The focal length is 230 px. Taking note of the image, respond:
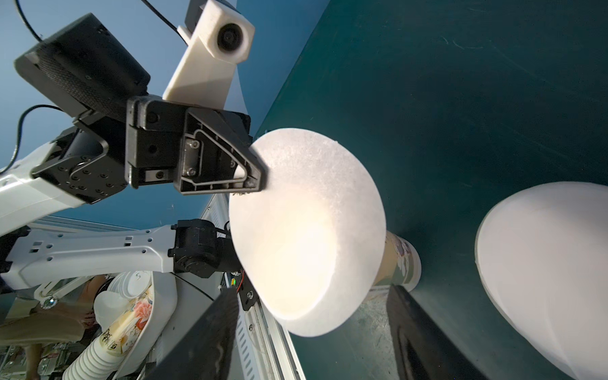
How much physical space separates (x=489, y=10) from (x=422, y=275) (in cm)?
32.4

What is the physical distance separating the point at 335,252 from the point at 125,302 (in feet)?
2.70

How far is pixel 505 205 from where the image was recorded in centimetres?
21.9

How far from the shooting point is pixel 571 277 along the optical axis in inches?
7.07

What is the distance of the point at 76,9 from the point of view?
44.6 centimetres

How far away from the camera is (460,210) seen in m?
0.25

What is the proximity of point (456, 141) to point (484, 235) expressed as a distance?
0.11m

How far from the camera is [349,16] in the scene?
0.50m

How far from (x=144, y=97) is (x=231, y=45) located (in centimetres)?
6.9

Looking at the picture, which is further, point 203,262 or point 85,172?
point 203,262

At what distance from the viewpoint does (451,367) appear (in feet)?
0.20

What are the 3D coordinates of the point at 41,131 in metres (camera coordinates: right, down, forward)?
(-0.585, -0.122, 0.507)

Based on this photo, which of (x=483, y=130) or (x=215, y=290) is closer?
(x=483, y=130)

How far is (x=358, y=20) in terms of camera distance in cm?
47.0

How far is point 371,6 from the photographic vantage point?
45.3cm

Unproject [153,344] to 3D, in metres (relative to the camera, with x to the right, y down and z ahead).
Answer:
(-0.430, 0.409, 0.678)

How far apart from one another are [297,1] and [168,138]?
580 millimetres

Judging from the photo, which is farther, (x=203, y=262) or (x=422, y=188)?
(x=203, y=262)

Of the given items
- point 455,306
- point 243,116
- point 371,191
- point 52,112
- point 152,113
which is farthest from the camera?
point 52,112

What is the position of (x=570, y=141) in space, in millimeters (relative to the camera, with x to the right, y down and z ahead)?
(241, -40, 200)

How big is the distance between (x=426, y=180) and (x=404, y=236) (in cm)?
7.0

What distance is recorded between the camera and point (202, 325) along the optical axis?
7.5cm

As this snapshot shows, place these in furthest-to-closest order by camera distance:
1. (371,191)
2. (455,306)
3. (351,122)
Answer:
(351,122) > (455,306) > (371,191)
